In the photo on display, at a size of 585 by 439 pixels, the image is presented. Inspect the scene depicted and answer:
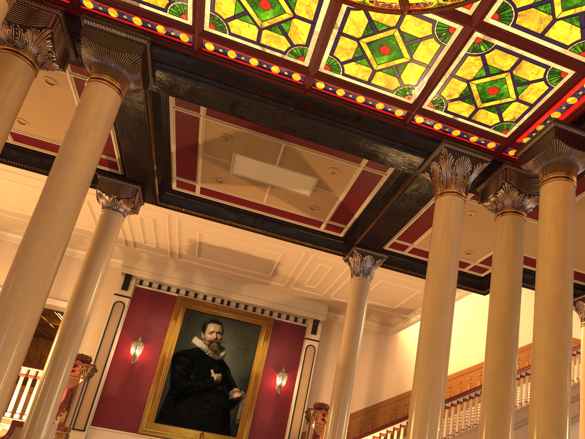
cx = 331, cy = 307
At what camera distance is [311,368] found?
42.7 ft

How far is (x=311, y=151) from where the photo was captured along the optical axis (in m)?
6.83

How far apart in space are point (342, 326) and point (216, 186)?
6.67 metres

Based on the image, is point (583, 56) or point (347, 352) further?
point (347, 352)

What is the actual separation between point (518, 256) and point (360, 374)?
27.6 feet

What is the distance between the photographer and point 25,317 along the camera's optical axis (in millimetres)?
4209

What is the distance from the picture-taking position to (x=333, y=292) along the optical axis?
40.5 ft

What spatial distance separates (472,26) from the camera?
4.57 m

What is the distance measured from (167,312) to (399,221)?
7195mm

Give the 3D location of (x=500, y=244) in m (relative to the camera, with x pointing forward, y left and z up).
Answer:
(5.88, -1.99, 0.75)

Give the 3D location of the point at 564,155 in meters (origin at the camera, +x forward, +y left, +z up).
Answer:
(5.22, -2.43, 1.60)

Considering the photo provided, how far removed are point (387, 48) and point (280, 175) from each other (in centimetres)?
293

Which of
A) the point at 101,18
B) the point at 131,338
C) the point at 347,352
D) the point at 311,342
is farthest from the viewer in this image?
the point at 311,342

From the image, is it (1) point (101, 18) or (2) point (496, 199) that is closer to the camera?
(1) point (101, 18)

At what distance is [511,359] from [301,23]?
410cm

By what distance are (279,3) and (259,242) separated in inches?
230

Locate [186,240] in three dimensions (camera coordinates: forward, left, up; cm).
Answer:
(1078, 317, 147)

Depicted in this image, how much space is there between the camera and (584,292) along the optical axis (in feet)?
29.5

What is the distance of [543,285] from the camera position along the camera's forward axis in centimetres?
488

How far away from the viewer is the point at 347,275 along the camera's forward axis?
1120cm

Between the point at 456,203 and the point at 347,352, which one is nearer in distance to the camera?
the point at 456,203

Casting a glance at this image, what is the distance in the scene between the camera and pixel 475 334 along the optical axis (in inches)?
594

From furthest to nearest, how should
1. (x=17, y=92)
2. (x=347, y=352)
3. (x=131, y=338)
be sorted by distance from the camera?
(x=131, y=338)
(x=347, y=352)
(x=17, y=92)
